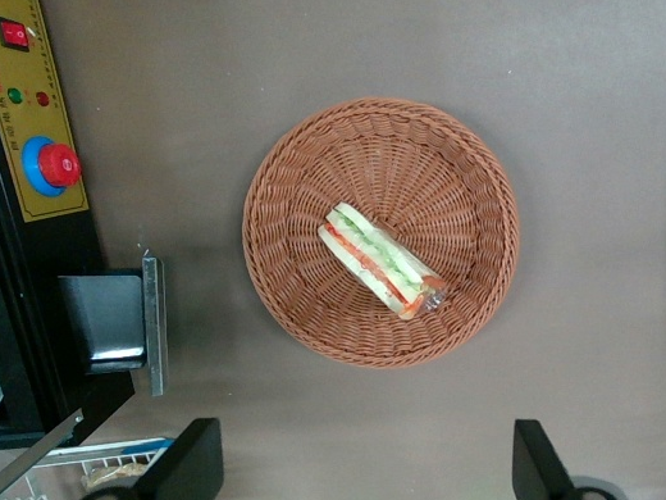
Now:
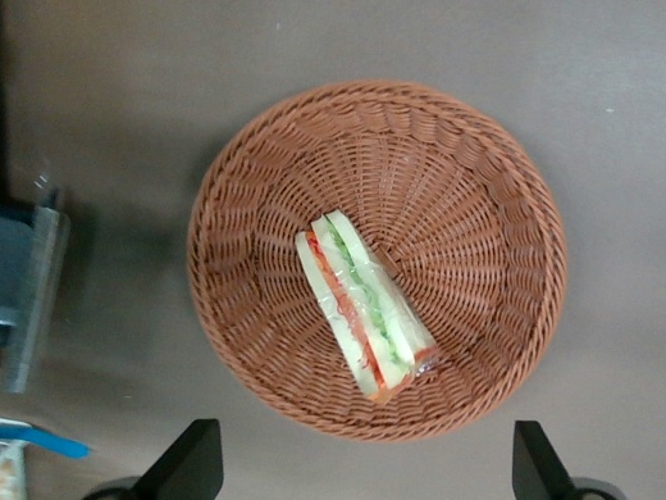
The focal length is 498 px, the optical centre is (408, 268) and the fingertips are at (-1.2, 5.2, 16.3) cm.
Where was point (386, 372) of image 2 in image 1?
[406, 294]
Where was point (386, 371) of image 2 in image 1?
[405, 293]
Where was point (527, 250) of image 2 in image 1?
[482, 188]
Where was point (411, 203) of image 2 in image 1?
[391, 181]
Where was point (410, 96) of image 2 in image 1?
[366, 106]
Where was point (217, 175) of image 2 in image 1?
[252, 201]
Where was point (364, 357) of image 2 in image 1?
[388, 290]
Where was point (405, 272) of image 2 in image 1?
[402, 232]
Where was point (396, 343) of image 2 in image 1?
[407, 273]
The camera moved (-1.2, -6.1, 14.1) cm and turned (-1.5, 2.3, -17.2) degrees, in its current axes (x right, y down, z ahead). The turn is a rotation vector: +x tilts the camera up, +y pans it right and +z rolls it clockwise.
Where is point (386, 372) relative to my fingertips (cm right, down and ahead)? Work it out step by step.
Match in image 1: (406, 294)
Lens distortion: small
Without the rotation = (406, 294) rotated by (1.5, -2.3, 17.2) degrees = (381, 276)
Parallax in y = 276 - 372 = -96 px
Pixels from centre = 276 - 268 = 8 px
Depth = (focal length · move down - pixels from centre · move ahead) / parallax = (498 · (-6.1) - 8 · 14.1) / (-96) = (-3037.8 - 112.8) / (-96) = -3150.6 / (-96) = 32.8 cm
Right of the camera = (x - centre x) · depth / focal length = (386 - 408) · 32.8 / 498 = -1.4 cm
Down from the camera = (y - centre y) · depth / focal length = (372 - 268) · 32.8 / 498 = 6.8 cm
Offset = (right, down, depth) - fingertips = (-1.4, 6.8, 32.8) - (-1.2, 5.2, 16.3) = (-0.2, 1.6, 16.5) cm
Between the fingers? no
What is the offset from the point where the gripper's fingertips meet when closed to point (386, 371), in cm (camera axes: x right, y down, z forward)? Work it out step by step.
Match in image 1: (405, 293)
Lens distortion: small
Without the rotation = (405, 293) rotated by (1.5, -2.3, 17.2) degrees = (380, 275)
Parallax in y = 275 - 371 = -96 px
Pixels from centre = 275 - 268 = 7 px
Depth = (focal length · move down - pixels from centre · move ahead) / parallax = (498 · (-6.1) - 7 · 14.1) / (-96) = (-3037.8 - 98.7) / (-96) = -3136.5 / (-96) = 32.7 cm
Right of the camera = (x - centre x) · depth / focal length = (386 - 408) · 32.7 / 498 = -1.4 cm
Down from the camera = (y - centre y) · depth / focal length = (371 - 268) · 32.7 / 498 = 6.8 cm
Offset = (right, down, depth) - fingertips = (-1.4, 6.8, 32.7) - (-1.2, 5.2, 16.3) = (-0.2, 1.6, 16.4) cm
Between the fingers? no
